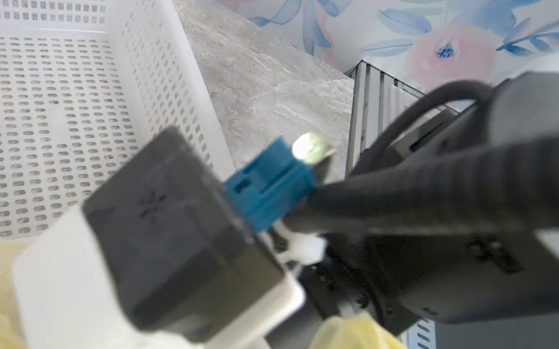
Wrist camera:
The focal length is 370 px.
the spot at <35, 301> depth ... 5.9 cm
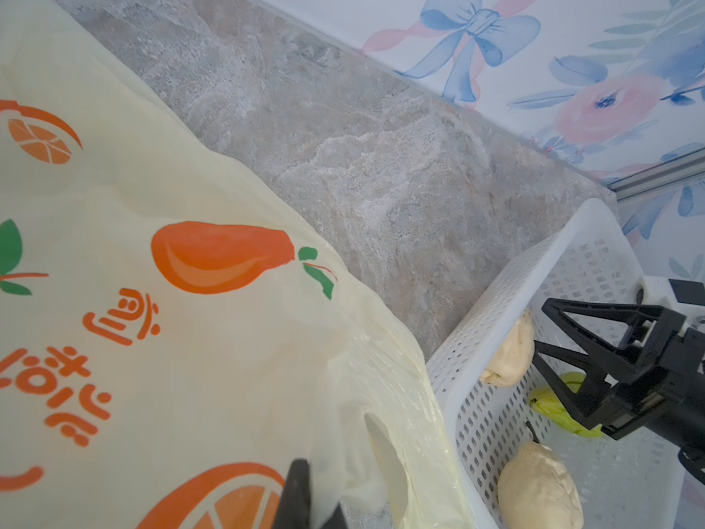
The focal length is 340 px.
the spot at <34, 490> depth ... 15.3 cm
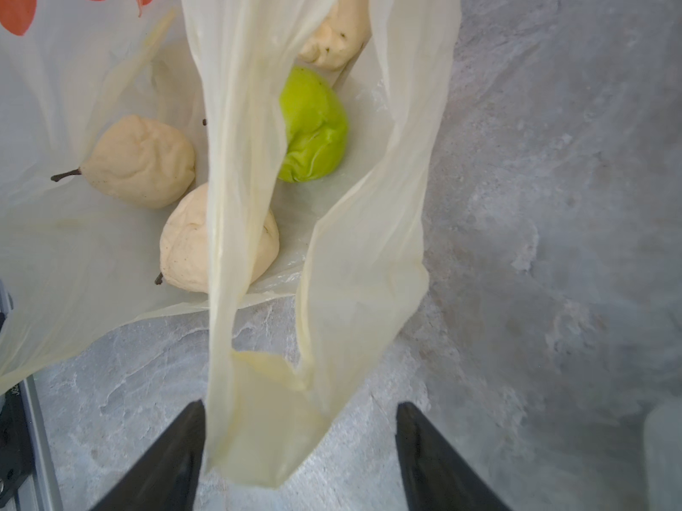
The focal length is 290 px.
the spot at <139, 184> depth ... 20.7 cm
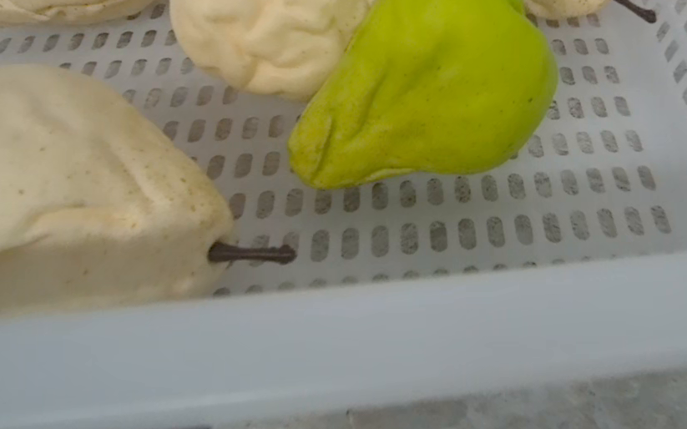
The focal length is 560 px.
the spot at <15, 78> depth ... 15.7 cm
